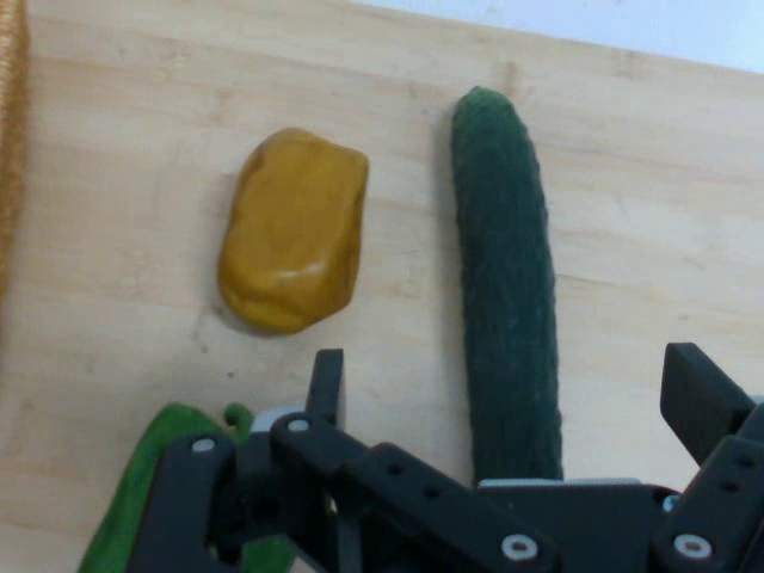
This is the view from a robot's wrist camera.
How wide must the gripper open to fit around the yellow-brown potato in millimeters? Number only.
55
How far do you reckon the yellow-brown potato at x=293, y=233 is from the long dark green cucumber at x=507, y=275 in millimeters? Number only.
89
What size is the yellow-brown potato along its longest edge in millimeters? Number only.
86
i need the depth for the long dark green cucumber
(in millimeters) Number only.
297
